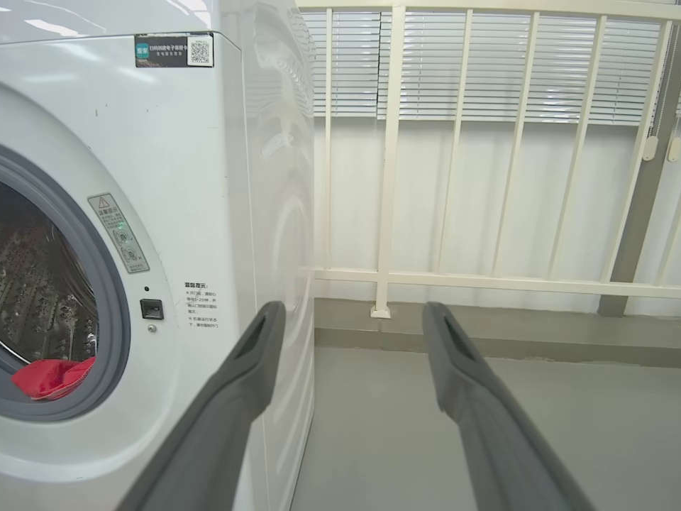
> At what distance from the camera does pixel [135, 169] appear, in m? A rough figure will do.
0.31 m
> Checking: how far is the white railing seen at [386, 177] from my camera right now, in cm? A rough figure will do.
124 cm
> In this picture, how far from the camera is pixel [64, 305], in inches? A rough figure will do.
29 in
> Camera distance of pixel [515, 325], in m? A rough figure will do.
1.27 m
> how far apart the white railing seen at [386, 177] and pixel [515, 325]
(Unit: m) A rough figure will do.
0.73 m
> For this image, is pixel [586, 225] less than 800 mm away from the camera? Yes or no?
no
